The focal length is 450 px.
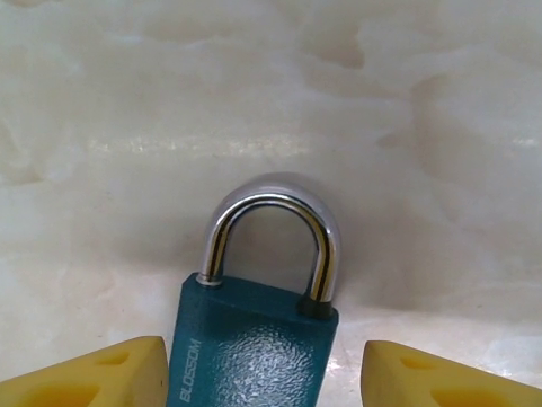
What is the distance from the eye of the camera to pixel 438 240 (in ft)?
0.339

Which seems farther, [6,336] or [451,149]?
[6,336]

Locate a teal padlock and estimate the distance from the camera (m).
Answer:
[250, 359], 0.102 m

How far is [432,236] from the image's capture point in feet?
0.339

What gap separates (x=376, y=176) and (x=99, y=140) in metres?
0.069

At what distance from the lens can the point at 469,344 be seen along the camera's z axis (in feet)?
0.353

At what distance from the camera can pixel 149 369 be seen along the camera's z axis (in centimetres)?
7.9

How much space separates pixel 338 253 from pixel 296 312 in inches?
0.67

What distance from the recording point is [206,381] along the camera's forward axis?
104 mm

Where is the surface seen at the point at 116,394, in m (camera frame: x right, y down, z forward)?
(-0.023, 0.029, 0.067)

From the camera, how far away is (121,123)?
0.109 metres

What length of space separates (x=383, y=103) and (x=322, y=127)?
0.014 metres

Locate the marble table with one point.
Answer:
(449, 95)

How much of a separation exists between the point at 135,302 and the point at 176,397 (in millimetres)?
28

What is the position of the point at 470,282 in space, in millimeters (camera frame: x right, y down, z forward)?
(47, 18, 104)

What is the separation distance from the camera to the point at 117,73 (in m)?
0.106

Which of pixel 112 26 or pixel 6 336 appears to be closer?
pixel 112 26

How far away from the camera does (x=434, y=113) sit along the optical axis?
97 millimetres

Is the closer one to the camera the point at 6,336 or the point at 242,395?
the point at 242,395
